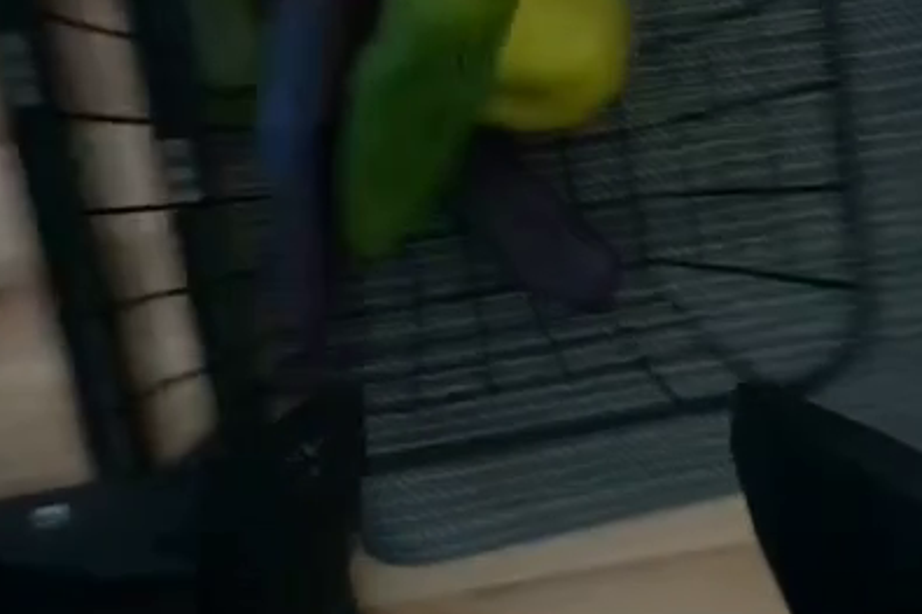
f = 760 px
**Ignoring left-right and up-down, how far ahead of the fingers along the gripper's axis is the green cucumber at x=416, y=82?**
Roughly 13.4 cm ahead of the tips.

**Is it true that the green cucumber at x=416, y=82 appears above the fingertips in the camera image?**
Yes.

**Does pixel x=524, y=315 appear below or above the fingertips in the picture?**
Pixel x=524, y=315 appears above the fingertips in the picture.

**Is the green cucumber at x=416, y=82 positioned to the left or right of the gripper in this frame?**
That's left.

